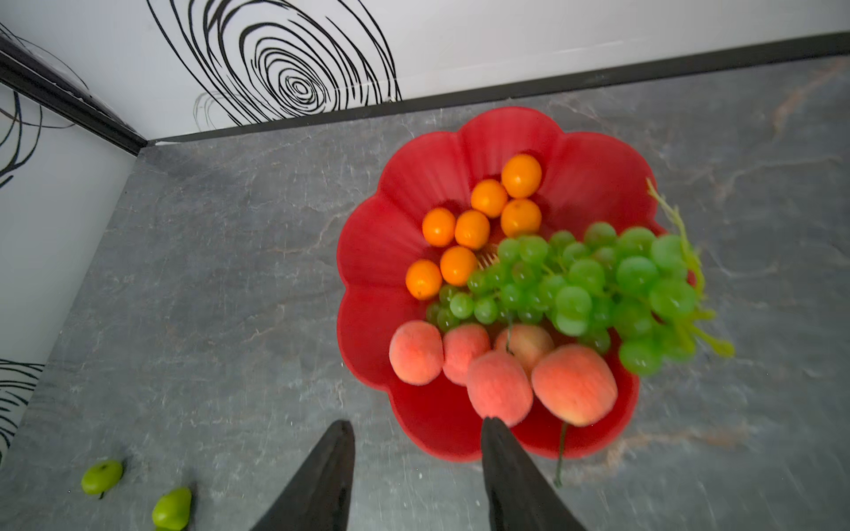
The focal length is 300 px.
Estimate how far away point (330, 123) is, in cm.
40.2
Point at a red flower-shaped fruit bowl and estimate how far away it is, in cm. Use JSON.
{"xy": [597, 172], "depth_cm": 22.4}
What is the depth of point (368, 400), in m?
0.275
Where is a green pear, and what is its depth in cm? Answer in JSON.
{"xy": [172, 507], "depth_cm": 28.7}
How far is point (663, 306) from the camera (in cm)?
14.6
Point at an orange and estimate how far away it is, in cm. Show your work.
Pixel: (520, 172)
Opposite edges: (501, 176), (541, 176)
Apparent span = 541 - 501 = 40 px
Actual span ≈ 3.1 cm
Depth = focal length · actual span / apparent span = 300 · 3.1 / 40 = 23.2 cm
